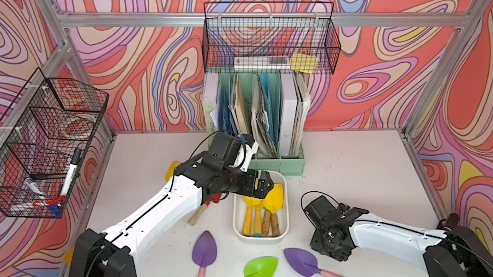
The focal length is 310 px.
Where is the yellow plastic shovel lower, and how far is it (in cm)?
(247, 222), 96.0 cm
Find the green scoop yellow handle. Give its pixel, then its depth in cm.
(258, 272), 88.0 cm
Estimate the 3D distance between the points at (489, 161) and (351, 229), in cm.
51.6
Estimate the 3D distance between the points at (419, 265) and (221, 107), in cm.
67.0
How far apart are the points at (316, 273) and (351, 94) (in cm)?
65.5
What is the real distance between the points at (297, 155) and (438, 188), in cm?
50.0
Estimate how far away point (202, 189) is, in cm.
58.2
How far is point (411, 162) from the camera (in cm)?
113.6
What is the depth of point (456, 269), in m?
0.459
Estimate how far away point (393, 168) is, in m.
1.114
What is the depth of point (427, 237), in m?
0.515
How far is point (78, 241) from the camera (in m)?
0.455
